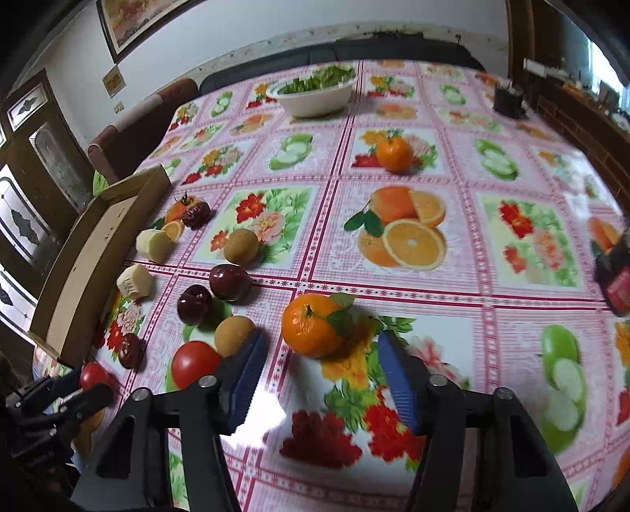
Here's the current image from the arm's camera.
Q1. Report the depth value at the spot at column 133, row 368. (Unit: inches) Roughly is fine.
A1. It's roughly 6 inches from the lens.

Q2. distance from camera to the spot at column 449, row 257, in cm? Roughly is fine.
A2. About 15 centimeters from the camera.

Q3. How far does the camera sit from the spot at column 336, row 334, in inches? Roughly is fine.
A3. Close to 5 inches.

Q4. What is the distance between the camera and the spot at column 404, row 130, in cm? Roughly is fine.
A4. 26 centimeters.

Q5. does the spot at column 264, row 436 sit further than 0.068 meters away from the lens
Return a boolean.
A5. true

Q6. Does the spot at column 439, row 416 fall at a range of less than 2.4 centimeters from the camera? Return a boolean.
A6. false

